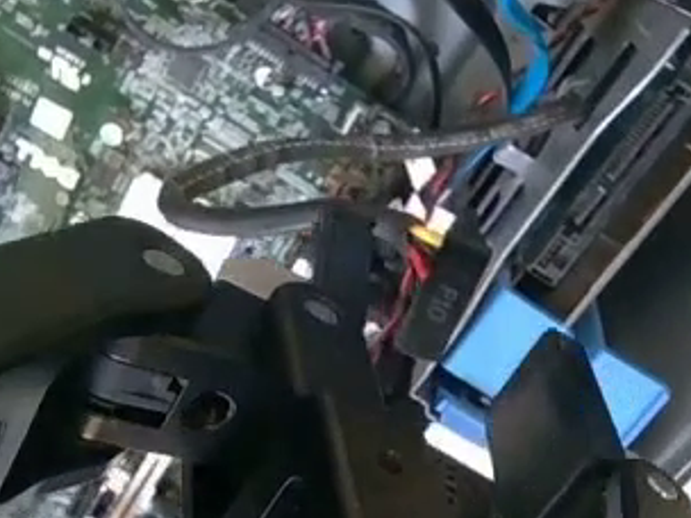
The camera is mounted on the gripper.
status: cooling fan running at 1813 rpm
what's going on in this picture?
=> a black gripper is reaching into an open electronic device, with a circuit board, some cables and a bright blue plastic part in view.
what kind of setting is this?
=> inside an opened computer or similar device
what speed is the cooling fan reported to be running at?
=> the cooling fan is running at 1813 rpm.
which one is more distant the surface at 112,312 or the surface at 623,146
=> the surface at 623,146
